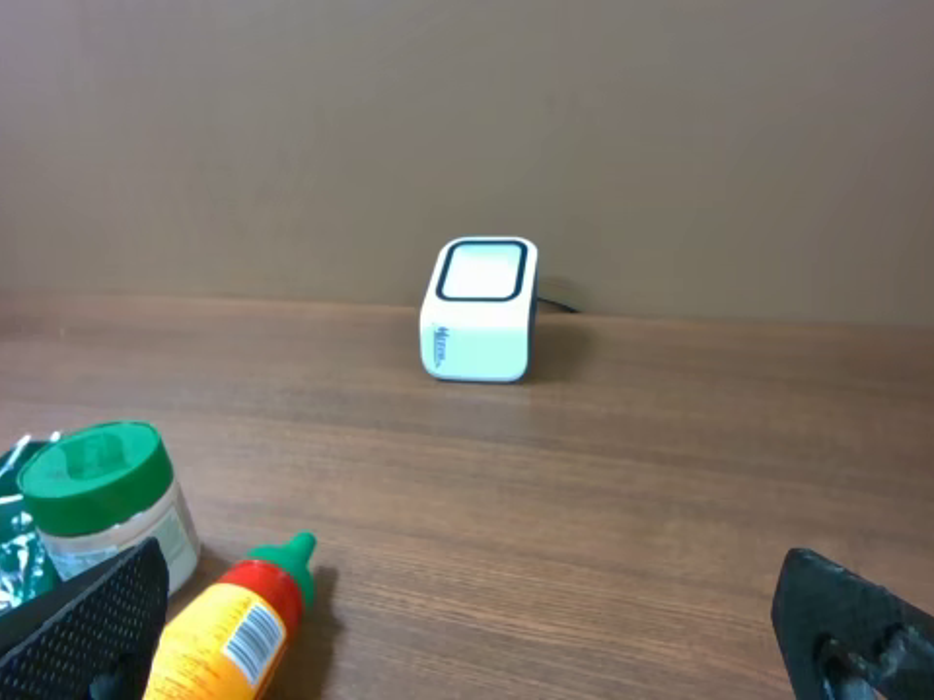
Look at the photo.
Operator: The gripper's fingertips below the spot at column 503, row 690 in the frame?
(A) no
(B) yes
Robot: A
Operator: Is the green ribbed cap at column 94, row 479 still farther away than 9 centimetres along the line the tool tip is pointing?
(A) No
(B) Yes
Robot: B
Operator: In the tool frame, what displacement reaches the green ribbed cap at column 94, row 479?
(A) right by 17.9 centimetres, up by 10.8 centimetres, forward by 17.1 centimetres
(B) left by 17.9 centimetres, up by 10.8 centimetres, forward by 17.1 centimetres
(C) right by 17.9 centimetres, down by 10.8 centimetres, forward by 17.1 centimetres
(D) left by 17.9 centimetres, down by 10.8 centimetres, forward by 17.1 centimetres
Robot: D
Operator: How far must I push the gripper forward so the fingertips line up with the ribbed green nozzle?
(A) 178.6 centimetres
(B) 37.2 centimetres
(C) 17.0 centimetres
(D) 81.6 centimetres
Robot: C
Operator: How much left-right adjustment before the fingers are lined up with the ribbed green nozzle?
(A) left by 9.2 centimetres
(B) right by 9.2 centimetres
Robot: A
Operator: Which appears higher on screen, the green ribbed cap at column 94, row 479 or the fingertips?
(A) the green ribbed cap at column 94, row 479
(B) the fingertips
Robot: A
